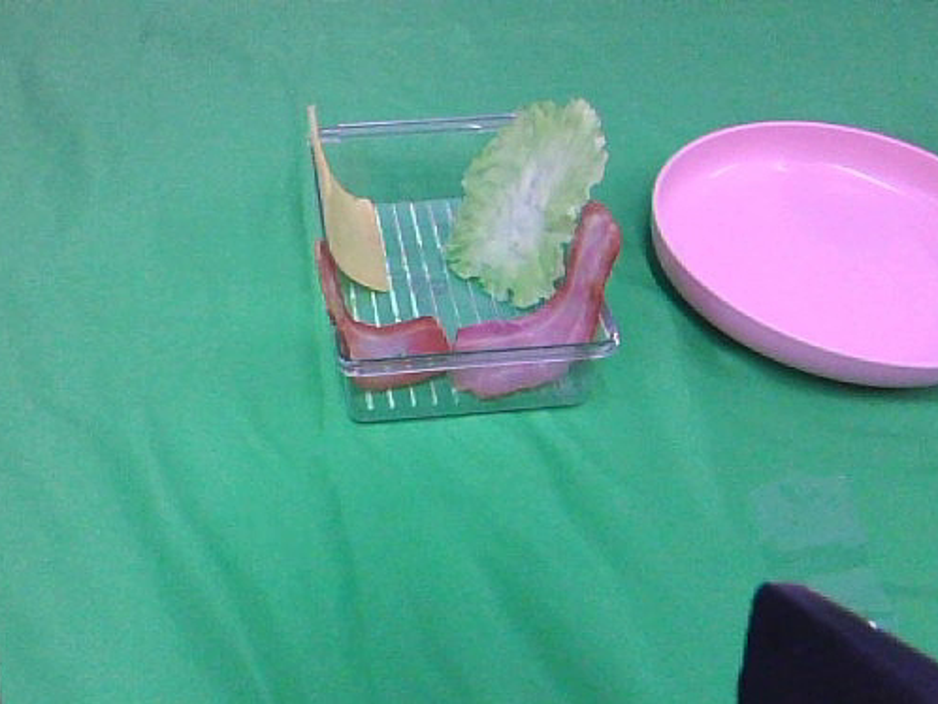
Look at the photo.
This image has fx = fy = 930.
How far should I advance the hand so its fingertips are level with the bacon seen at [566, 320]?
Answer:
35.3 cm
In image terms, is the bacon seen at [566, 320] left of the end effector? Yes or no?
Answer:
no
